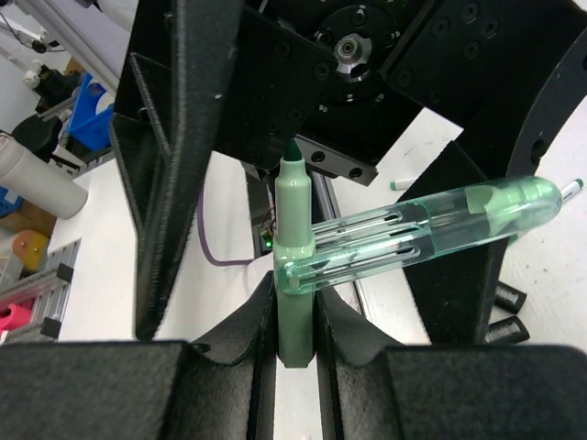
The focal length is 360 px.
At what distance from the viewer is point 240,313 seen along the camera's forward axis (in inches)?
3.83

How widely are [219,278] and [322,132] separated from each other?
0.412 metres

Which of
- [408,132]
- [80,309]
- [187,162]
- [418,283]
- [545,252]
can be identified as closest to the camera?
[187,162]

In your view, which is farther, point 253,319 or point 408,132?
point 408,132

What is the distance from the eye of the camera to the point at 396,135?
0.513 ft

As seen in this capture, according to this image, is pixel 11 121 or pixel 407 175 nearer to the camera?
pixel 407 175

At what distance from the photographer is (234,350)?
7.1 centimetres

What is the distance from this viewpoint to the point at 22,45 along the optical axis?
1152 mm

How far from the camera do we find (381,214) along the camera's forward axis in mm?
115

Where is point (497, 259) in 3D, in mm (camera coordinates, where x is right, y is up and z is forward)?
(63, -11, 114)

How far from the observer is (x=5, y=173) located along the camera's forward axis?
654 millimetres

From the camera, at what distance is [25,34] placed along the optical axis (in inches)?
42.99

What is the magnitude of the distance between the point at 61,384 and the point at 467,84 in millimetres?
143

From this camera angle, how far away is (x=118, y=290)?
60.1cm

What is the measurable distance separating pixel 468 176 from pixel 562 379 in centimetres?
10.9

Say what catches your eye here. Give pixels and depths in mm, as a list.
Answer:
- uncapped green highlighter (293,229): 107 mm

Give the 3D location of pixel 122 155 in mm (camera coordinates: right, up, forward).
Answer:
(-52, 21, 105)
